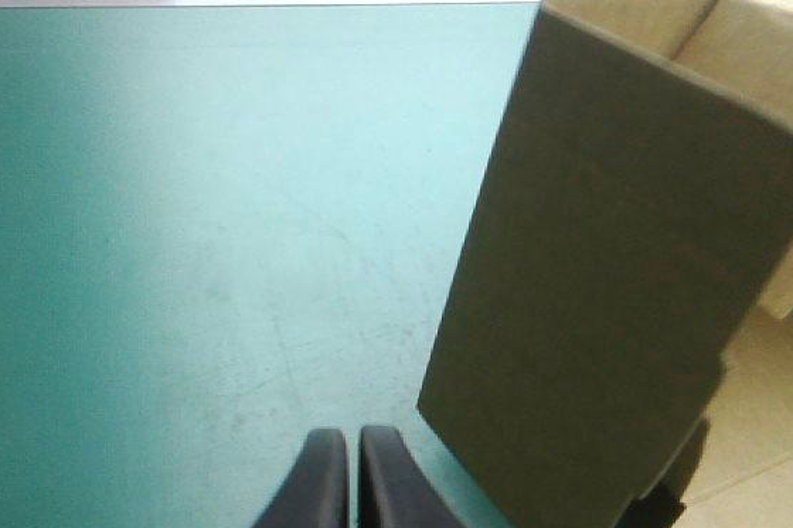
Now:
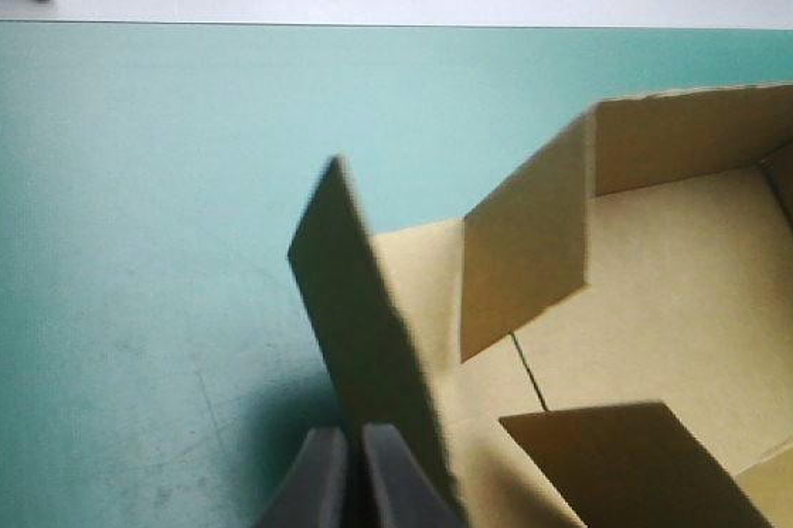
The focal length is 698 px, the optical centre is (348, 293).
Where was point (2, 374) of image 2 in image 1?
[110, 310]
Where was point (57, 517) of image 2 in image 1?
[150, 430]
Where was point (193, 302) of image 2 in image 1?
[274, 257]
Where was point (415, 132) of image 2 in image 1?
[495, 106]
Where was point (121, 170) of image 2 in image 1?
[217, 139]
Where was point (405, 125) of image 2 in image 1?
[486, 99]
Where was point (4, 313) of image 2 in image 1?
[114, 259]
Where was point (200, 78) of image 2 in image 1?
[293, 56]
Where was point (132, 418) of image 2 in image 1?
[216, 353]
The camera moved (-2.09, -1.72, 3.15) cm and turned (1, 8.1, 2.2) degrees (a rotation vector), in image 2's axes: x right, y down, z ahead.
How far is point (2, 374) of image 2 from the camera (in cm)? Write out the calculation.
Same point in image 1: (110, 310)
Lens distortion: small
Without the rotation = (110, 310) rotated by (-1, -8.1, -2.2) degrees = (-6, 335)
Shift in y = 335 - 374 = -39 px
Pixels from centre = 335 - 293 = 42 px
Depth = (focal length * move down - pixels from centre * move ahead) / shift = (698 * (-1.72) - 42 * 3.15) / (-39) = (-1200.56 - 132.3) / (-39) = -1332.86 / (-39) = 34.2 cm
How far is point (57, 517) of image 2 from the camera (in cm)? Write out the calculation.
Same point in image 1: (150, 430)
Lens distortion: small
Without the rotation = (150, 430) rotated by (-1, -8.1, -2.2) degrees = (43, 460)
Shift in y = 460 - 517 = -57 px
Pixels from centre = 460 - 293 = 167 px
Depth = (focal length * move down - pixels from centre * move ahead) / shift = (698 * (-1.72) - 167 * 3.15) / (-57) = (-1200.56 - 526.05) / (-57) = -1726.61 / (-57) = 30.3 cm
